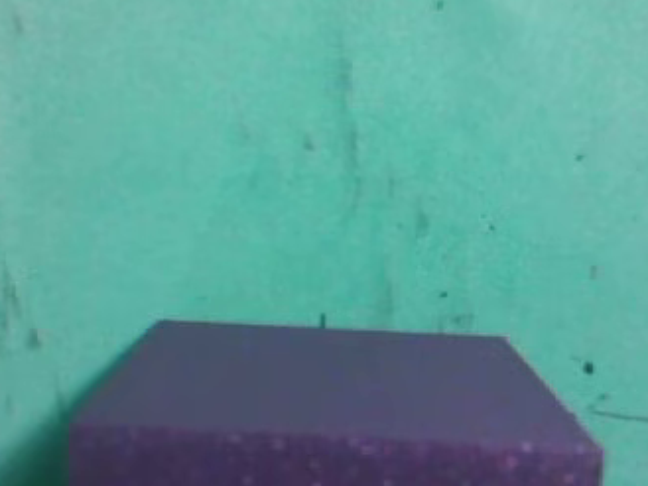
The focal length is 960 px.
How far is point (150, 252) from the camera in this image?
0.152 m

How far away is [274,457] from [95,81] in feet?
0.250

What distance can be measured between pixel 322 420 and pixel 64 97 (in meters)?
0.074

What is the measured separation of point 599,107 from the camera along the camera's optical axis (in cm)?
14.9

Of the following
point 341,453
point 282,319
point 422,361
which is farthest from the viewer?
point 282,319

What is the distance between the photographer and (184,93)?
0.490ft

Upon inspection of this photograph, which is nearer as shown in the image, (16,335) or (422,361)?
(422,361)

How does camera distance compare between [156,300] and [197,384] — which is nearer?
[197,384]

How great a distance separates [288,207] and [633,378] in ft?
0.201

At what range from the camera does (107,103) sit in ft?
0.491

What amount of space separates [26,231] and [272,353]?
4.7 cm

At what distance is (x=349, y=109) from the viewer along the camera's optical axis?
0.149 m

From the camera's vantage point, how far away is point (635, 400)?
0.505 feet

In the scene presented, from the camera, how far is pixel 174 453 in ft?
0.317

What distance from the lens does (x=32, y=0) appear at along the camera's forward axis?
5.83 inches

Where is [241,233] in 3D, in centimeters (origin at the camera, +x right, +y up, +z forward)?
(-1.3, 0.2, 15.1)

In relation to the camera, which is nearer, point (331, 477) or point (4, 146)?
point (331, 477)

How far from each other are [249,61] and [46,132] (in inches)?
1.30

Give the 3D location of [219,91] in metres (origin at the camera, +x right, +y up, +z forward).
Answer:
(-0.016, 0.023, 0.149)

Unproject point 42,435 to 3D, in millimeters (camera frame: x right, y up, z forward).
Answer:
(-45, -31, 155)

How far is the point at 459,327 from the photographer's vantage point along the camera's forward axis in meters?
0.153

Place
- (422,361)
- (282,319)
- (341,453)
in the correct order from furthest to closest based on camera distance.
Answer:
(282,319) > (422,361) > (341,453)
